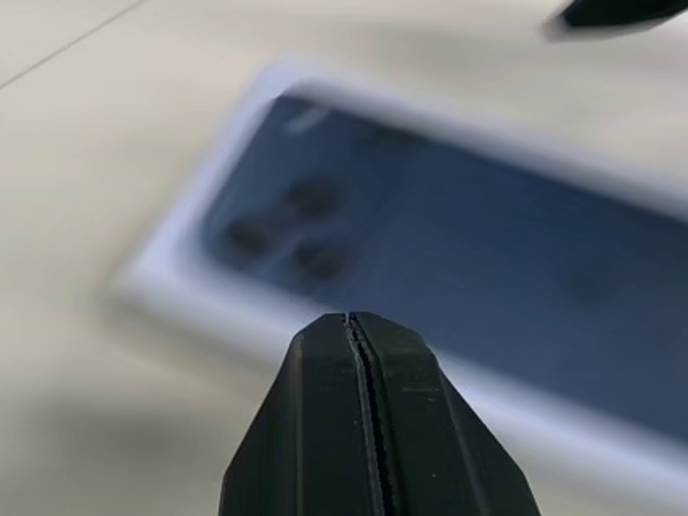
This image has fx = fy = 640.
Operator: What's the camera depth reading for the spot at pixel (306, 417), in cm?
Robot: 6.6
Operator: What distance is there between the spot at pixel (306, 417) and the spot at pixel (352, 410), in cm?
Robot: 0.5
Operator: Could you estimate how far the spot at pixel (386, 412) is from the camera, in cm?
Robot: 6.7
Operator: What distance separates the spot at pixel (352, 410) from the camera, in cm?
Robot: 6.7
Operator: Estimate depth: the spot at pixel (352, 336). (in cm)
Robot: 8.2
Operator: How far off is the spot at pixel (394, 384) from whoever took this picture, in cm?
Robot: 7.0
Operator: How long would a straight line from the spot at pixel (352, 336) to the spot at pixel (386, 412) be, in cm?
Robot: 1.7
